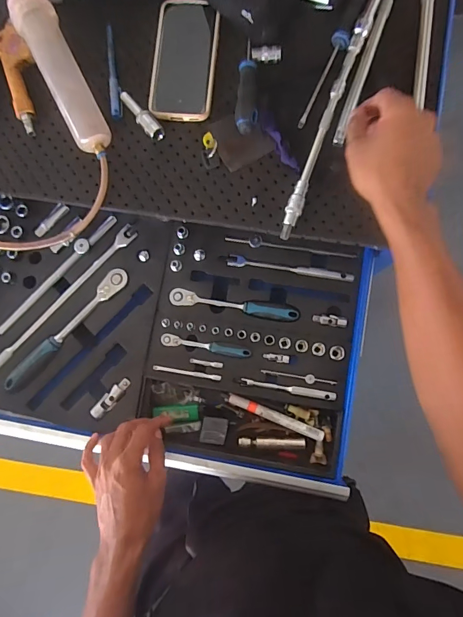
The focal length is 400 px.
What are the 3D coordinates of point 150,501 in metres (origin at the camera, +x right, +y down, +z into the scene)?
(-0.094, 0.222, 0.455)

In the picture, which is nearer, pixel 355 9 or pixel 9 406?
pixel 355 9

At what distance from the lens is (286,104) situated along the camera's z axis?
0.516 meters

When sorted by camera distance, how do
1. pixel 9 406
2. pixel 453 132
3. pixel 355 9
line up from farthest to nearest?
pixel 453 132, pixel 9 406, pixel 355 9

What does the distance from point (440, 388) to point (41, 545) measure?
1725 mm

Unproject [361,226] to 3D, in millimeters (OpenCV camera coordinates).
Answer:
(164, -103, 499)

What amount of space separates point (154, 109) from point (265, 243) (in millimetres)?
237

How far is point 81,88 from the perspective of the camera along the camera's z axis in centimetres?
51.8

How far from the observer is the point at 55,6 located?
0.525m

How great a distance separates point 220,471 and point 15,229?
0.471m

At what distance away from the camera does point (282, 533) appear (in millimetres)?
409

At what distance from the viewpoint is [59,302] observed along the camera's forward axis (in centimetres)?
60.3

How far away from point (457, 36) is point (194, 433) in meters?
2.108

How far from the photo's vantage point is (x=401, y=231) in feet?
1.254

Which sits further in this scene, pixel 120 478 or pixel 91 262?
pixel 91 262

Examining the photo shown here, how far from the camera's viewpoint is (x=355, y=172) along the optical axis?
413 millimetres

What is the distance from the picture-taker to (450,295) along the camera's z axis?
362 mm

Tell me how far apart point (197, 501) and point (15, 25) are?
0.684 m

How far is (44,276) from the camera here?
0.611 meters

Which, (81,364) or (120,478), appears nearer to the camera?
(120,478)

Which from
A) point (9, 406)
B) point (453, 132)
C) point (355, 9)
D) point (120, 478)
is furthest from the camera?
point (453, 132)

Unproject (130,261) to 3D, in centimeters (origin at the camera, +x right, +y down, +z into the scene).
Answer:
(-15.4, -7.2, 60.3)

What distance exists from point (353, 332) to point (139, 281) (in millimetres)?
324
